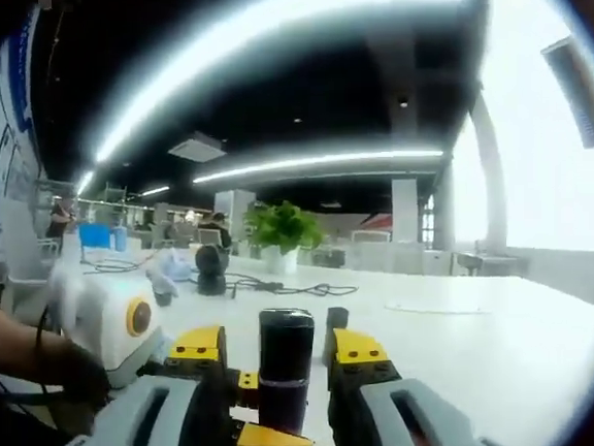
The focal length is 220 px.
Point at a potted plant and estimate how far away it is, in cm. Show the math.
Pixel: (283, 228)
Edge pixels: (261, 246), (315, 220)
Size in the image = √((315 - 261)² + (246 - 220)²) = 60 px
Physical size ≈ 25.0 cm
Distance from the camera = focal length · physical size / size in the image = 220 · 25.0 / 60 = 91.7 cm
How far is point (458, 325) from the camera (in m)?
0.311
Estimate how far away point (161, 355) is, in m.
0.126
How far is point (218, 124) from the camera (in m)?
3.105
